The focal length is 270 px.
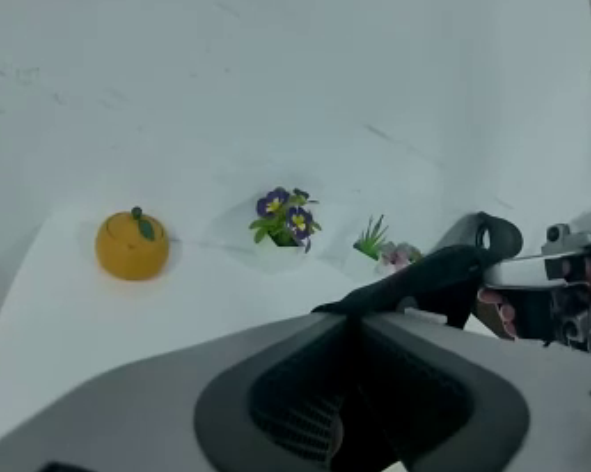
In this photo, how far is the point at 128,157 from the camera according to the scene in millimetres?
363

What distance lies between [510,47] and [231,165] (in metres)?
0.814

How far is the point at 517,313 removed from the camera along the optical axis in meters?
0.213

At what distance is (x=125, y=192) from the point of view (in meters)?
0.390

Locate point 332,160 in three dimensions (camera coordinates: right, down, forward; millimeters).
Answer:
(68, -142, 490)

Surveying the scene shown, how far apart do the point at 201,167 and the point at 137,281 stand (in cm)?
18.9

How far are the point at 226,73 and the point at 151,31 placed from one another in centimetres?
11.7

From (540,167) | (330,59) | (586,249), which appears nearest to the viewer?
(586,249)

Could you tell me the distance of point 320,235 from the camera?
1.926 feet

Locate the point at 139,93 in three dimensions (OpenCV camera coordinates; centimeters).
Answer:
(-22.1, -18.1, 31.8)

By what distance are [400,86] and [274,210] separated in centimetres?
34.6

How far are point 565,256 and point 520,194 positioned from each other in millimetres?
1145

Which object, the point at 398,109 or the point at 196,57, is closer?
the point at 196,57

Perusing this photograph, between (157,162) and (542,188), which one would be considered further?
(542,188)

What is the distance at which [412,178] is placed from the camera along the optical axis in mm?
604

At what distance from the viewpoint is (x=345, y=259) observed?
0.605 metres

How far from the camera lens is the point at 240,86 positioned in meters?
0.358

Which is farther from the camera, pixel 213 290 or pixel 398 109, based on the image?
pixel 398 109

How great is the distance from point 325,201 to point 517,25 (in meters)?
0.764

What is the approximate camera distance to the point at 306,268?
0.570 metres

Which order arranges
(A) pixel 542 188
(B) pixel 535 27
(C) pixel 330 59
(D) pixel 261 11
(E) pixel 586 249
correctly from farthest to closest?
(A) pixel 542 188 → (B) pixel 535 27 → (C) pixel 330 59 → (D) pixel 261 11 → (E) pixel 586 249

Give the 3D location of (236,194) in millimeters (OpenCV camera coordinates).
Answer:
(-101, -69, 460)

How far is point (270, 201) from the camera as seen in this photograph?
45.1 centimetres
